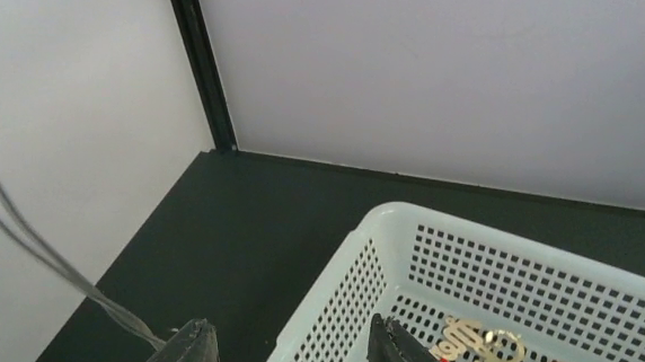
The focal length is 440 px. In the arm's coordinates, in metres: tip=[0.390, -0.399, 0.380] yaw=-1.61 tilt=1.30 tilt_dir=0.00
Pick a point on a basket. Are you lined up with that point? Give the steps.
Basket: at (417, 265)
Where the gripper would land if it went straight down: below the image
Gap right in the image ≈ 0.091 m
Gap up in the image ≈ 0.270 m
Image right, in the arm's axes = (cos(yaw), sin(yaw)) = (cos(-1.61), sin(-1.61)) = (-0.039, -0.999)
Image up, in the arm's axes = (-sin(yaw), cos(yaw)) = (0.999, -0.039)
Move = gap right · image right + gap up · image up = 0.091 · (-0.039, -0.999) + 0.270 · (0.999, -0.039) = (0.266, -0.101) m
New position = tip + move = (0.390, -0.399) + (0.266, -0.101) = (0.656, -0.500) m
Length of the move = √(0.266² + (-0.101)²) = 0.285 m
Lined up (within 0.02 m)? 0.285 ≥ 0.02, so no
